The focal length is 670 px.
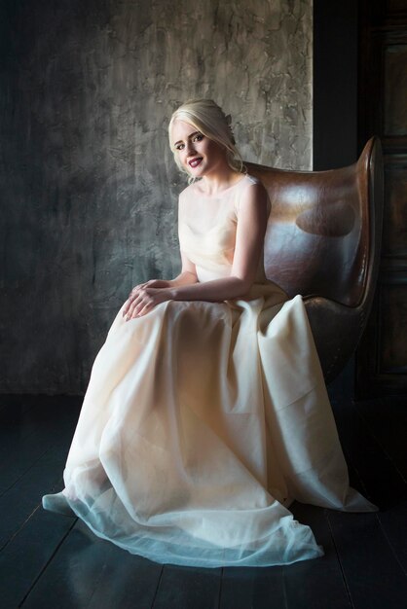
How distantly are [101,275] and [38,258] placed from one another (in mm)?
372

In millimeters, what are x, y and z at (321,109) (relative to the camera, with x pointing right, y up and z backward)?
(621, 1024, -3533)

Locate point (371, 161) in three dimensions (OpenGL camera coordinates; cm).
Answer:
(68, 59, -275)

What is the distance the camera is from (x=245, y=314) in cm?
232

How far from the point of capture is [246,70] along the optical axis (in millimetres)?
3576

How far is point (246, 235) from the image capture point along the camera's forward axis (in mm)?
2461

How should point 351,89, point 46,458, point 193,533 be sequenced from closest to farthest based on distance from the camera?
1. point 193,533
2. point 46,458
3. point 351,89

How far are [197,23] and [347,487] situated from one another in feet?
8.39

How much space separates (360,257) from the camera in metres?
2.86

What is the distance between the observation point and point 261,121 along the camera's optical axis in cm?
360

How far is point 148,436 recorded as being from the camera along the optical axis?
1.99m

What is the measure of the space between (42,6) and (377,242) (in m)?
2.26

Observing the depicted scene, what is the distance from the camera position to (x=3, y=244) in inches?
150

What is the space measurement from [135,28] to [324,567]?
2.93 meters

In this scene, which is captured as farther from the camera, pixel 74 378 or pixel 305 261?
pixel 74 378

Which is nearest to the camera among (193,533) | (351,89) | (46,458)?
(193,533)

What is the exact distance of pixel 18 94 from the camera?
12.1 feet

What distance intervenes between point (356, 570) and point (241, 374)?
683 mm

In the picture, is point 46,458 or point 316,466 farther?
point 46,458

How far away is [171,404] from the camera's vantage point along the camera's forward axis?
2.03 metres

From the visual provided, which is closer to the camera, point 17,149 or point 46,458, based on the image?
point 46,458

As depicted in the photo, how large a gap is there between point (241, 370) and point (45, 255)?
196cm

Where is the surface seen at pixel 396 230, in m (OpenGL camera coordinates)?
(1.09, 0.42, -3.80)
